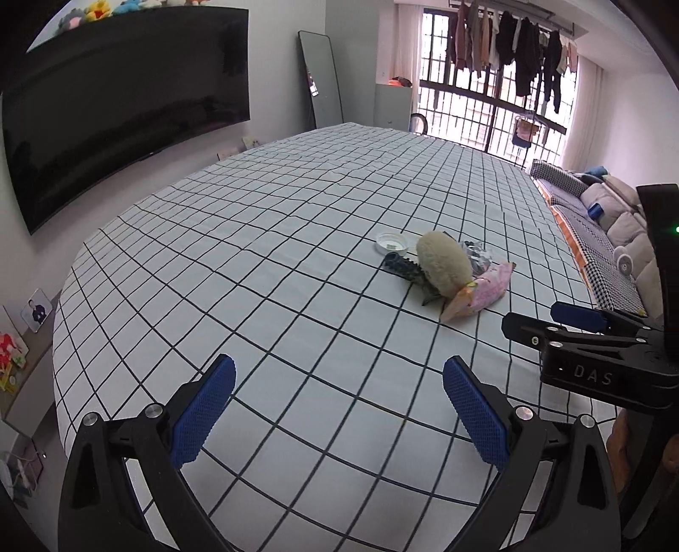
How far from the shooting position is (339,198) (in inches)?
15.98

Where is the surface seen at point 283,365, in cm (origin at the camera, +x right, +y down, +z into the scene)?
(-4.4, 6.3, 19.3)

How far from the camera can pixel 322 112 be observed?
6.159ft

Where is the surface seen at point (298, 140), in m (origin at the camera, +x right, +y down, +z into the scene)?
(-0.129, -0.456, 0.732)

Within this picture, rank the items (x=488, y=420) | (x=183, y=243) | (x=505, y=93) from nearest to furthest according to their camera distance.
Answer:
(x=488, y=420) → (x=183, y=243) → (x=505, y=93)

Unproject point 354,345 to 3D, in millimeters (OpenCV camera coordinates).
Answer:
(13, 50, 209)

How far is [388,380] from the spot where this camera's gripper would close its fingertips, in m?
0.078

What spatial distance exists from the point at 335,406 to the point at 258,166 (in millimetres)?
542

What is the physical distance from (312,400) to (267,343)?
0.209ft

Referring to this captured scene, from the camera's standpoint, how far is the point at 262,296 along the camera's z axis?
0.806 ft

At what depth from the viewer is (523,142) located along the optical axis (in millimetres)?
2342

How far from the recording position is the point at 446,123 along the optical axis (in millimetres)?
3119

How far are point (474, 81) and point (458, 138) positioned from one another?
986 mm

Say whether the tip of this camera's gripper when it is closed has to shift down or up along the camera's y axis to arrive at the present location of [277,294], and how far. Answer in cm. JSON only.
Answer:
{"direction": "up", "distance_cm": 2.5}

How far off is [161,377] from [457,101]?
4.264m

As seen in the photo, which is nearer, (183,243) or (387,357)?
(387,357)

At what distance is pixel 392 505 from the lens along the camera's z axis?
118mm

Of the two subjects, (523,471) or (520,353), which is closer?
(523,471)

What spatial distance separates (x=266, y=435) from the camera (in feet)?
0.495

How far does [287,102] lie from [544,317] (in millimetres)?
2139

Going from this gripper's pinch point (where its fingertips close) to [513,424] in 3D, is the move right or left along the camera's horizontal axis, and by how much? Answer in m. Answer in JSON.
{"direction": "right", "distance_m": 0.055}

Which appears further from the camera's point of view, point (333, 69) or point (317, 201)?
point (333, 69)

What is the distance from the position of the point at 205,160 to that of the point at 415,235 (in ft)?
4.842

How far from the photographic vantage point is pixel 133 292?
23.9cm

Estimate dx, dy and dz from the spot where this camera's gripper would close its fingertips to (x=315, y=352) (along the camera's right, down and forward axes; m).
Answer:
(-0.019, 0.020, 0.073)

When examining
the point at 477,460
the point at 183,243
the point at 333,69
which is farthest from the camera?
the point at 333,69

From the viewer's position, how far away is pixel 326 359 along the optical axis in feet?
0.652
